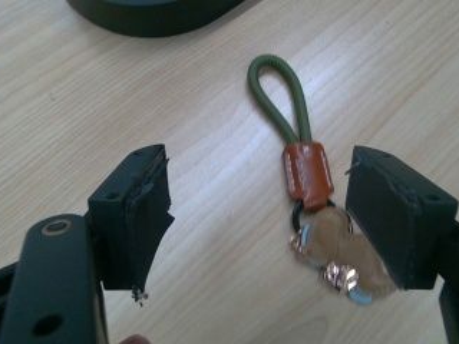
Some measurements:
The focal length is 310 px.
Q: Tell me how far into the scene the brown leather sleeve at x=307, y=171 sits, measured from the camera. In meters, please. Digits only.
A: 0.178
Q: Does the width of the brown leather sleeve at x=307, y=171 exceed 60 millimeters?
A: no
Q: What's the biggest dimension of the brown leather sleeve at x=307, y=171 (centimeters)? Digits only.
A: 3.9
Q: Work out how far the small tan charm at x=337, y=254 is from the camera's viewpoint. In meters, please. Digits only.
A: 0.167
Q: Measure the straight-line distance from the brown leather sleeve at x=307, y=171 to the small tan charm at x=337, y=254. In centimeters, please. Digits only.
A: 4.8
